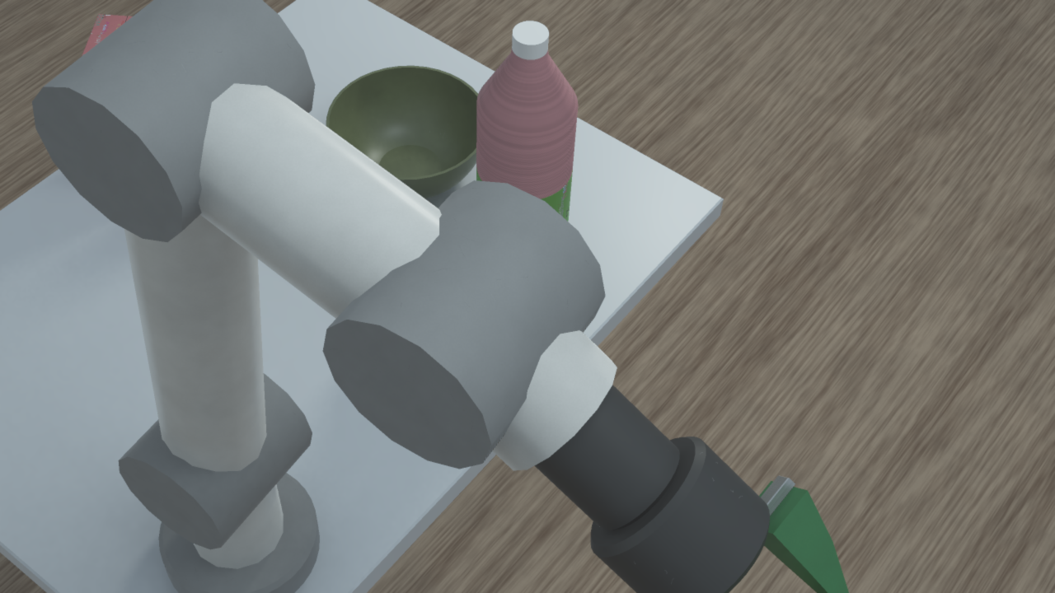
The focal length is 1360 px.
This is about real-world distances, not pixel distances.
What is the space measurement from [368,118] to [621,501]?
2.777 ft

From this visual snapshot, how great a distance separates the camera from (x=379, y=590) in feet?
6.011

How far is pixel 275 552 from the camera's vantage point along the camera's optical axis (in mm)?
1123

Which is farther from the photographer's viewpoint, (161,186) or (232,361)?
(232,361)

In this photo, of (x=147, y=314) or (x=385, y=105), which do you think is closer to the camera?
(x=147, y=314)

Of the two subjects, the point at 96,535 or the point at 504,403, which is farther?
the point at 96,535

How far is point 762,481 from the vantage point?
1958mm

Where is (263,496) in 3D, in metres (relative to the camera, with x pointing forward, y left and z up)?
(1.038, 0.202, -0.153)

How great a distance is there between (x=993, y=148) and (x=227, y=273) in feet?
6.223

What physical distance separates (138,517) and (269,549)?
13.9 centimetres

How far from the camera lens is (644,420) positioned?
70.1cm

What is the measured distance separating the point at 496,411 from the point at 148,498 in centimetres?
49.0

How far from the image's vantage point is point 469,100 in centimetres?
143.1

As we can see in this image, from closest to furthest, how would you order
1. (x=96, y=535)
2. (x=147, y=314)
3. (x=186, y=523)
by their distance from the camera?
(x=147, y=314) → (x=186, y=523) → (x=96, y=535)

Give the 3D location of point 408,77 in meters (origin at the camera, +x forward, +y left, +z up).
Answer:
(1.447, 0.127, 0.233)

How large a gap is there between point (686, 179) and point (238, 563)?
63.0 cm

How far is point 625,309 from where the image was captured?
4.451 ft

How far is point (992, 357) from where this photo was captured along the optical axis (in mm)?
2110

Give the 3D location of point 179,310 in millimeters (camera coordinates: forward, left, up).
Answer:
(818, 209, -9)

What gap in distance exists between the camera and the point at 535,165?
46.41 inches

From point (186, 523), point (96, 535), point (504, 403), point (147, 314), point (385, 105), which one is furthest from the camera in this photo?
point (385, 105)

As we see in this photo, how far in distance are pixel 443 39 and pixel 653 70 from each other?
0.392m

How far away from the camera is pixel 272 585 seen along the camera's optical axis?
3.627ft
